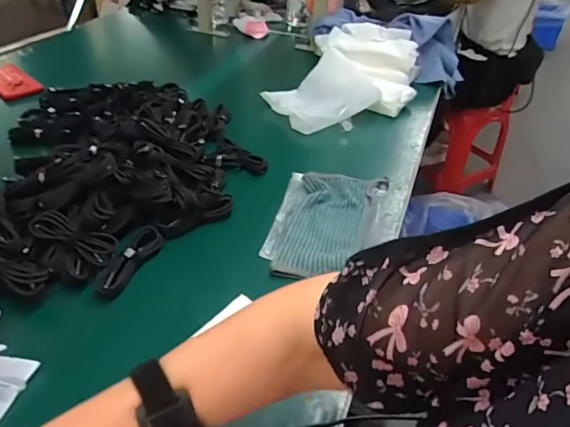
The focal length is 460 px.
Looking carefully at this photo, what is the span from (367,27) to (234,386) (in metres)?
0.907

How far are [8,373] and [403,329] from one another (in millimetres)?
384

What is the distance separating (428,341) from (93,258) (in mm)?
429

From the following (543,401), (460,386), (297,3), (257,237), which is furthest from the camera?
(297,3)

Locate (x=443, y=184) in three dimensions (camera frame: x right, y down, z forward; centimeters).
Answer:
(68.6, -12.5, 200.8)

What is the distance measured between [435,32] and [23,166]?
87.4cm

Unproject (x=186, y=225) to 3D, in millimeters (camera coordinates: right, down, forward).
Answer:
(-134, 17, 631)

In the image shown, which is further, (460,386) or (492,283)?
(460,386)

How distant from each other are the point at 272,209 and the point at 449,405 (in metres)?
0.504

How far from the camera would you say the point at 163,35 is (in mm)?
1402

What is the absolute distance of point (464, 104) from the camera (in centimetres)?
165.9

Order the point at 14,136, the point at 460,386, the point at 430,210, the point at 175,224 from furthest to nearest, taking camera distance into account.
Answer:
the point at 430,210 → the point at 14,136 → the point at 175,224 → the point at 460,386

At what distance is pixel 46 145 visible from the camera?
2.609 feet

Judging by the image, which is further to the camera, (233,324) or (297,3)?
(297,3)

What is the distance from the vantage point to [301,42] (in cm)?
123.9

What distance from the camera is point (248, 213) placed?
2.369ft

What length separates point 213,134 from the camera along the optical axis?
829 millimetres

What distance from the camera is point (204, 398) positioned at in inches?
11.84

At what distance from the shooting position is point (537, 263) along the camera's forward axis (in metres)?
0.234

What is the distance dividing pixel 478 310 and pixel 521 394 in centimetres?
4.5

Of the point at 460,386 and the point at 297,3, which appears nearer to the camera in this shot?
the point at 460,386

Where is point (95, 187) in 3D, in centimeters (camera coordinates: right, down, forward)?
(-24.9, -3.4, 60.9)

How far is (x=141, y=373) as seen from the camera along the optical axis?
0.299 meters
